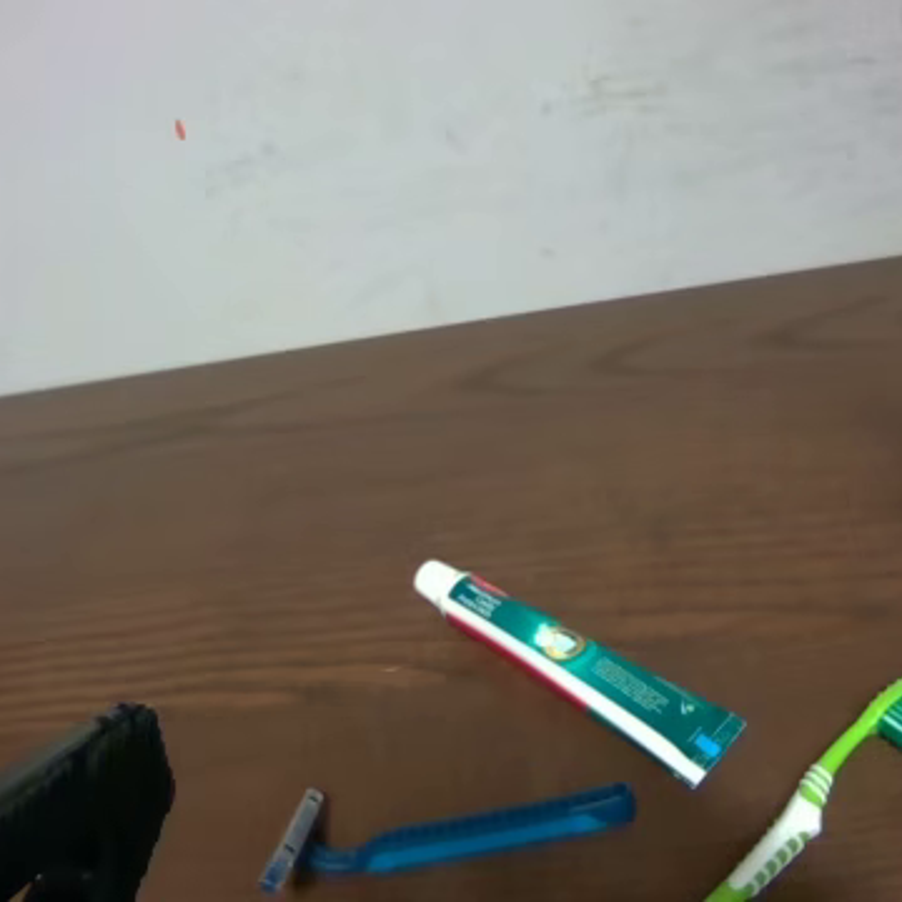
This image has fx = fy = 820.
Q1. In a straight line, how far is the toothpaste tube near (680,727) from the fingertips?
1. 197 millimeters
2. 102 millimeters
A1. 1

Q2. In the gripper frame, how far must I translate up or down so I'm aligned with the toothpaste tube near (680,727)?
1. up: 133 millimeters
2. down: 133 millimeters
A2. 2

